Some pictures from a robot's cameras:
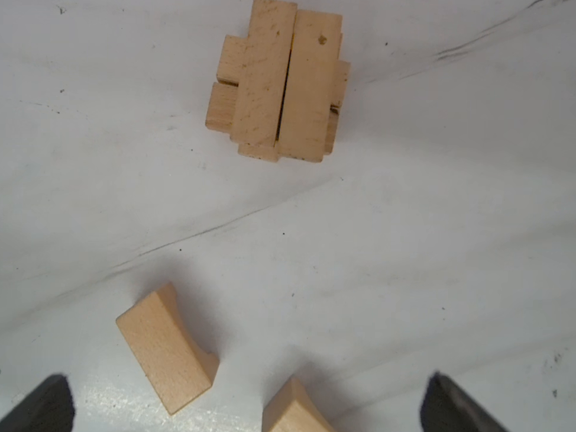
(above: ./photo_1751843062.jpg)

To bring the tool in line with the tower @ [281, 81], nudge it right.
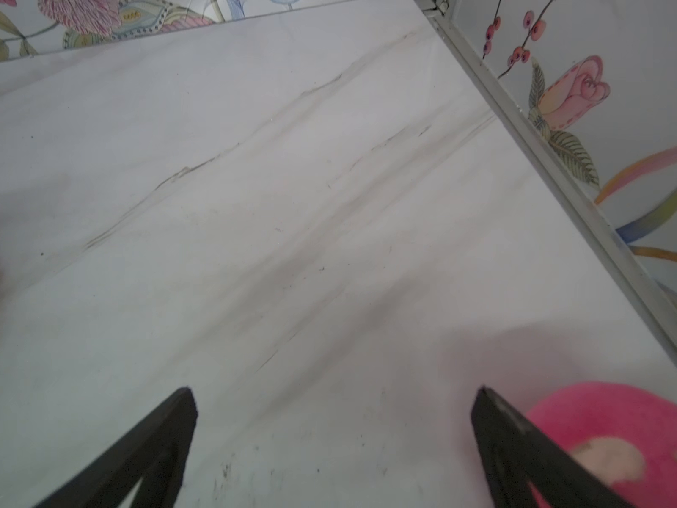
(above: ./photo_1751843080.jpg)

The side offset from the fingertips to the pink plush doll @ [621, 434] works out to 0.103 m right.
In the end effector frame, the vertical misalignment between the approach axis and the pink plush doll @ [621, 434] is 0.014 m down.
